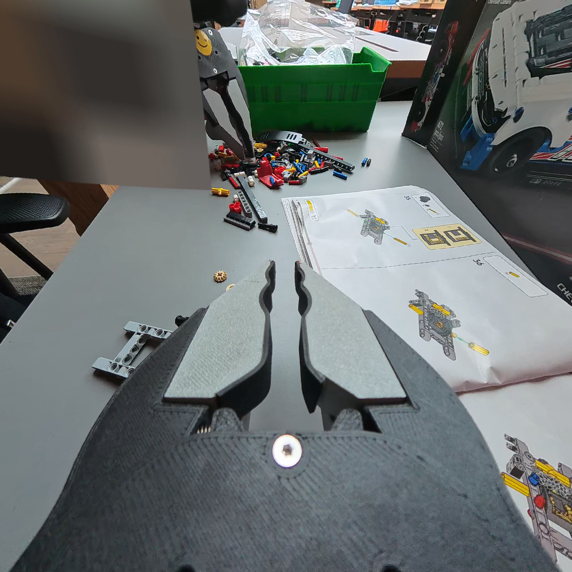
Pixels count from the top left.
From the camera, how far is the spot at (x=109, y=252) in centimetres? Tell me briefly. -> The camera is 26.2 cm from the spot at (x=109, y=252).
From this vantage point, how far off is the spot at (x=405, y=88) in centimetres? Tell me briefly. -> Approximately 62.5 cm.
Estimate the distance between the camera and the spot at (x=353, y=275). Answer in centimetres. Tell me briefly. -> Approximately 22.7 cm.
Is the spot at (x=151, y=356) nearer to the camera than the spot at (x=500, y=385), or the other way round? Tell me briefly. -> The spot at (x=151, y=356), I think.
How far does the camera sit from the spot at (x=302, y=132) in centimetres? Tell me briefly. -> Roughly 48.5 cm from the viewpoint.
The spot at (x=516, y=94) is how far from the camera in centimetres? Tell me briefly. -> 26.0 cm from the camera.
How far from the spot at (x=302, y=132) is the spot at (x=151, y=356) in centimetres? Tell me briefly. -> I'd say 53.4 cm.
